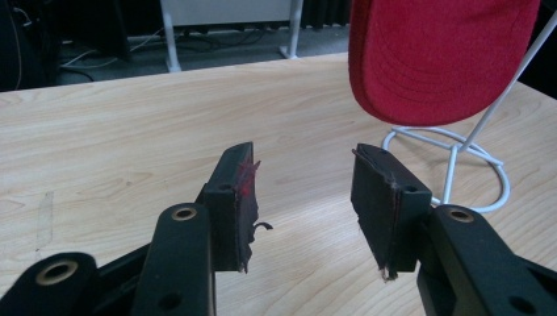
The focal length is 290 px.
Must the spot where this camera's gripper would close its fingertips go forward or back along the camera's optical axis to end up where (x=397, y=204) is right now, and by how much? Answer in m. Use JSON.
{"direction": "back", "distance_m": 0.039}

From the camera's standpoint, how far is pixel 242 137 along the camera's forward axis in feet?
1.062

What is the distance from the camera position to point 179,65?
1657mm

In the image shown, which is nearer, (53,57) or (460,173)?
(460,173)

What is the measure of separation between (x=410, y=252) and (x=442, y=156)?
0.304 meters

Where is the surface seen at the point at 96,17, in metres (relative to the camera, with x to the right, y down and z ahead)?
(-0.859, -0.663, 1.334)

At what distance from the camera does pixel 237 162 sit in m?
0.090

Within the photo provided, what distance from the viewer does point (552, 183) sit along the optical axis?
0.321m

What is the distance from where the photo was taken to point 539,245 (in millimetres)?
256

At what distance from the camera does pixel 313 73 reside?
46.1 centimetres

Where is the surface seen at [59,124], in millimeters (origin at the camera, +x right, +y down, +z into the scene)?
(-239, -37, 309)

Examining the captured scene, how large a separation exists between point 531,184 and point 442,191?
0.116 metres

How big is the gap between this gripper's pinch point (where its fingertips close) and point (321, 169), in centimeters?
19.0

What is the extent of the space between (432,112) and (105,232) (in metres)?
0.244

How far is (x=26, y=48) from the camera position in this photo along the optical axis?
1.031 m

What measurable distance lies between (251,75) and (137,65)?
1473 mm

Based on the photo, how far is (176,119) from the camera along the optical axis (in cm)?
33.7

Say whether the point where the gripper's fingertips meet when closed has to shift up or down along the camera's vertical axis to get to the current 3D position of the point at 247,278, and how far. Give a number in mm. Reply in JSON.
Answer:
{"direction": "down", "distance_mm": 80}

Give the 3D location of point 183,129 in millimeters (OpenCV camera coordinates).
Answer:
(-108, -33, 323)

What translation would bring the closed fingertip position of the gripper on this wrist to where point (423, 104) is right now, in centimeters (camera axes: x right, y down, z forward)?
(6.6, -3.5, 3.4)

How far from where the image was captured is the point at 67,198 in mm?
242

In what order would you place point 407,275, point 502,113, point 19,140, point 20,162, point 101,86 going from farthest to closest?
point 502,113, point 101,86, point 19,140, point 20,162, point 407,275

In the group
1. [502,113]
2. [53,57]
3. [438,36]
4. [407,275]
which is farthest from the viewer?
[53,57]

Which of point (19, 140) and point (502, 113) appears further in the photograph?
point (502, 113)

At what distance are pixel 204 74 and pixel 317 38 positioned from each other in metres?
2.020

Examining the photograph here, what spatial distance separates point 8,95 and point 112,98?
115 mm

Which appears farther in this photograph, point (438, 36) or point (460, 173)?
point (460, 173)
